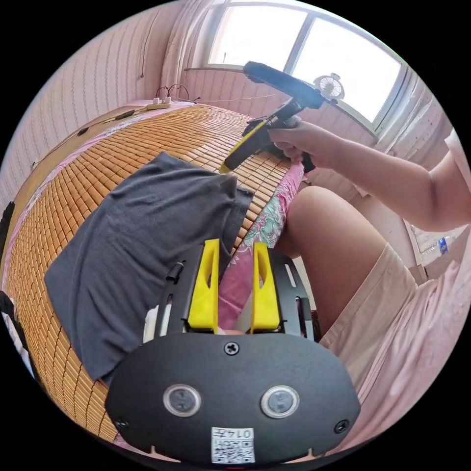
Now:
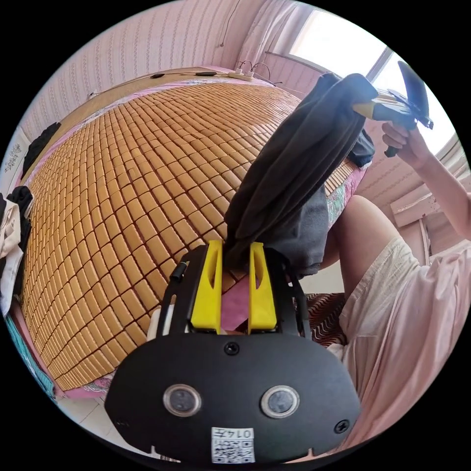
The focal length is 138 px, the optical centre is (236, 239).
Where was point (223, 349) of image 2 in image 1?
on the gripper
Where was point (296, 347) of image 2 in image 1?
on the gripper
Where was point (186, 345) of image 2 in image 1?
on the gripper
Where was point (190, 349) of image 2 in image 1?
on the gripper
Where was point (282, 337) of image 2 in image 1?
on the gripper
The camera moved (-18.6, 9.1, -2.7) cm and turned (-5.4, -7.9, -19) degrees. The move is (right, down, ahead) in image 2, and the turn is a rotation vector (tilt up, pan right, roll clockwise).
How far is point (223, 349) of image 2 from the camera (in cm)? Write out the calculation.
Same point in image 1: it moves with the camera, so can't triangulate
Depth ≈ 4.5 cm
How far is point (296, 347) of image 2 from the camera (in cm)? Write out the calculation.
Same point in image 1: it moves with the camera, so can't triangulate
Depth ≈ 4.4 cm
